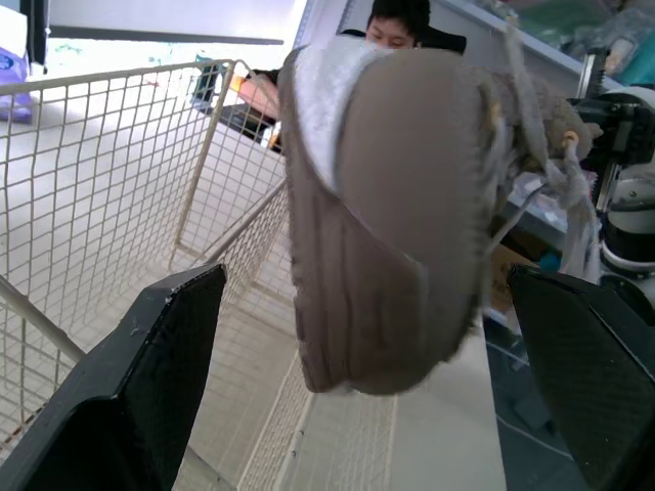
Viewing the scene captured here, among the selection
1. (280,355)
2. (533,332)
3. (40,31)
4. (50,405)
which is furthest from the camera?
(40,31)

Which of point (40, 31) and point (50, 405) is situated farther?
point (40, 31)

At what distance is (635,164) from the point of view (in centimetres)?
24.9

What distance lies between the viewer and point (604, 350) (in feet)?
0.216

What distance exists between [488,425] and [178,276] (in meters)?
0.451

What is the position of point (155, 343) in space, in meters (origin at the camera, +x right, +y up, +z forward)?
(-0.028, -0.016, 0.064)

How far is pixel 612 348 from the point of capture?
2.52 inches

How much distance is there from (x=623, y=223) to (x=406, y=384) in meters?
0.318

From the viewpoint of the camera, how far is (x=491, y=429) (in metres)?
0.432

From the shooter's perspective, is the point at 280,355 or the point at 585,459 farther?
the point at 280,355

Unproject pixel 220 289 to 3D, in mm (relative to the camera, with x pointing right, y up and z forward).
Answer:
(-25, -11, 93)

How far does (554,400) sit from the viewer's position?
81 millimetres

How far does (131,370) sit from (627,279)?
408mm

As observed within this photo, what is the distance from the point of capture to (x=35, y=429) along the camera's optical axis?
5.4 centimetres

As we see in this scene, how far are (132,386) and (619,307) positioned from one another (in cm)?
8.1

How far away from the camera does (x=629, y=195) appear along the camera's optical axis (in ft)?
0.922

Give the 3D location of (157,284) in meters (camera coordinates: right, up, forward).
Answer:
(-0.034, -0.008, 0.079)

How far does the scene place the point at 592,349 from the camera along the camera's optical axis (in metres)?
0.069

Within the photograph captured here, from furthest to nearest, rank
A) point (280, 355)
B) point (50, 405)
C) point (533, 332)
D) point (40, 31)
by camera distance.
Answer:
point (40, 31) > point (280, 355) > point (533, 332) > point (50, 405)

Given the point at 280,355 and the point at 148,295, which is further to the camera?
the point at 280,355

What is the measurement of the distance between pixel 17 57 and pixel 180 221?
275mm

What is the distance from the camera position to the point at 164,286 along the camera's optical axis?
78 millimetres
